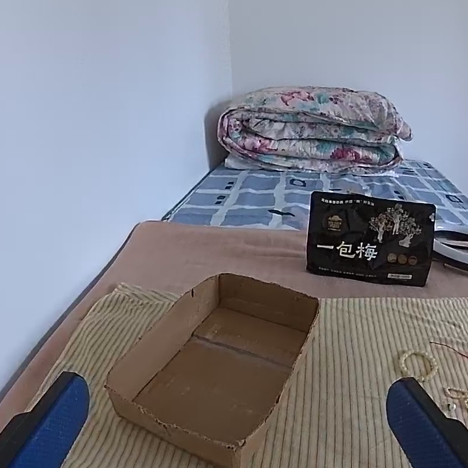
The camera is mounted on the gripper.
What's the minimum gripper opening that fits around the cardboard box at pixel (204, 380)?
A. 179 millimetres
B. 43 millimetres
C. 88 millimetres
A
